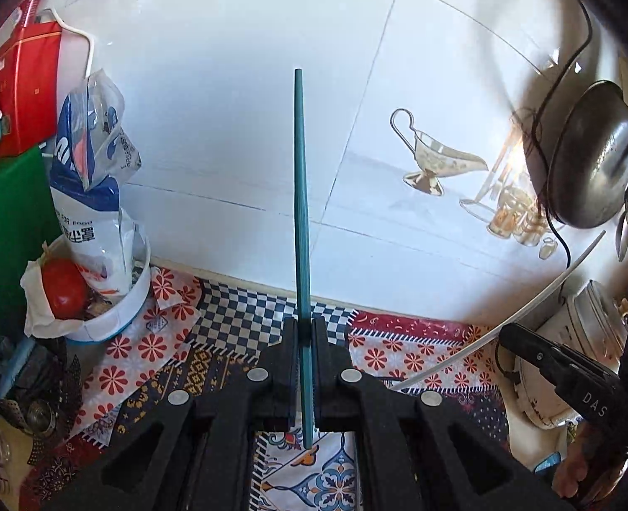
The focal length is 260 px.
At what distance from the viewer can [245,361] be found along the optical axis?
0.324 m

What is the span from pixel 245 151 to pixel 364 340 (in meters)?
0.327

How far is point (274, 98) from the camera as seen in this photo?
0.214 m

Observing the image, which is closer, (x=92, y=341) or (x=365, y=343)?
(x=92, y=341)

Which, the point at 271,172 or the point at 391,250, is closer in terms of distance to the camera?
the point at 271,172

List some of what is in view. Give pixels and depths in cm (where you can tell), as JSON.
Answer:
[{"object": "blue-and-white bag", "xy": [92, 187], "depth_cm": 14.6}, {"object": "white tiled wall", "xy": [230, 137], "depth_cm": 24.0}, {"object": "tomato", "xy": [64, 289]}, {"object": "teal chopstick", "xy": [300, 200]}]

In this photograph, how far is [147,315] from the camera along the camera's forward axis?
0.311m

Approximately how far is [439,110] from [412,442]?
269 millimetres

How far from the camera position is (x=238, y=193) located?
0.284m

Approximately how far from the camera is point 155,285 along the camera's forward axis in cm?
29.7

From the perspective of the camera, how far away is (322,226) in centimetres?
30.9

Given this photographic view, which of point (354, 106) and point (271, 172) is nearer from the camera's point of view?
point (354, 106)

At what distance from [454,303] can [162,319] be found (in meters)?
0.459

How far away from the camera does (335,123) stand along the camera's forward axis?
0.229 metres

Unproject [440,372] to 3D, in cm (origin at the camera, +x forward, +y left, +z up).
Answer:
(37.9, -22.5, -20.5)

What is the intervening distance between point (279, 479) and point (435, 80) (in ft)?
1.508

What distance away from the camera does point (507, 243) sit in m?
0.301

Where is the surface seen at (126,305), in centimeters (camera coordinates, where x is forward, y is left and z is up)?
(23.4, 21.5, -5.7)
